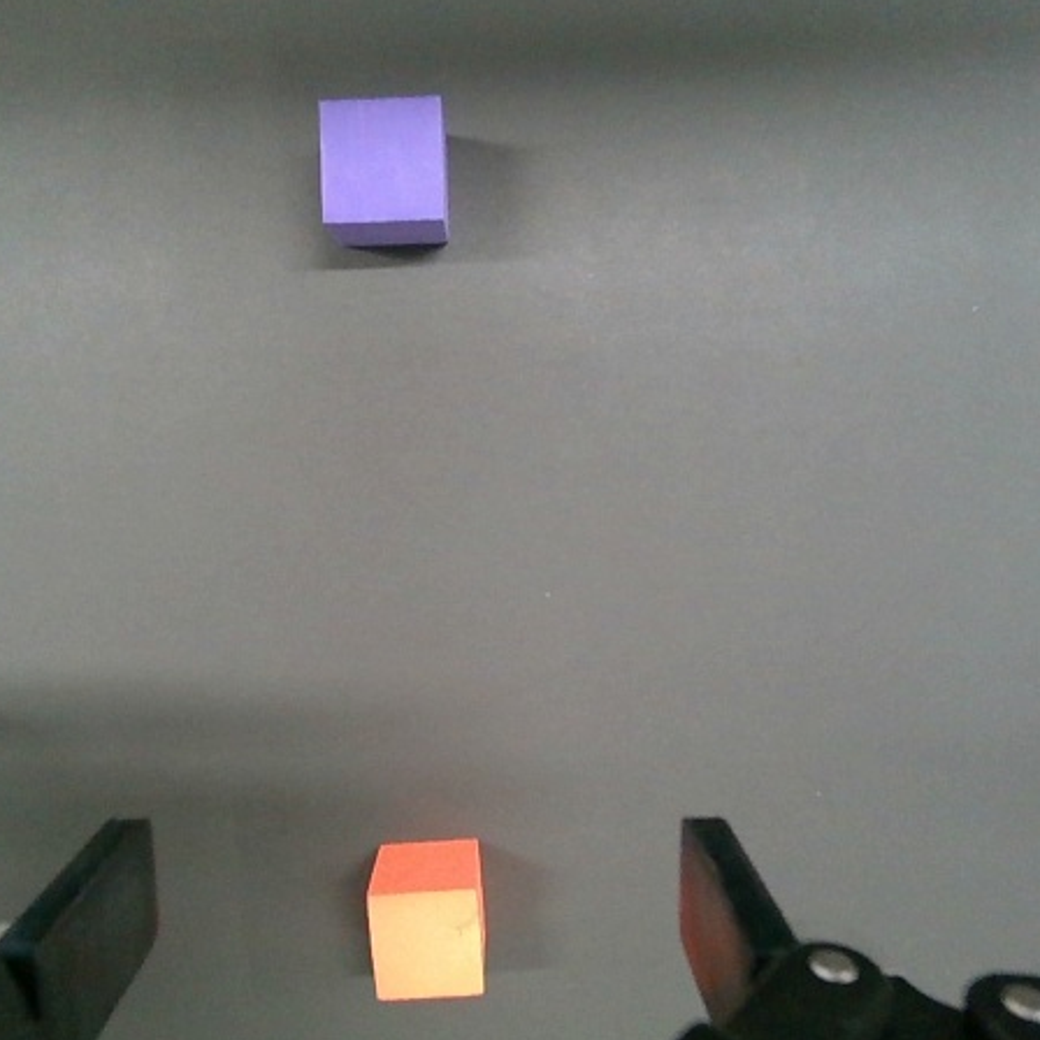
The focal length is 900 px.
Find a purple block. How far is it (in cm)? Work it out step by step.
Position in the image: (384, 147)
Endpoints: (321, 174), (444, 170)
Size in pixels = √((444 - 321)² + (174 - 170)²) = 123 px
Real size ≈ 6.2 cm
Depth = focal length × real size / size in pixels = 900 × 6.2 / 123 = 45.4 cm
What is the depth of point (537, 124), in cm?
49.9
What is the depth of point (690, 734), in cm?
54.0
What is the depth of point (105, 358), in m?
0.52
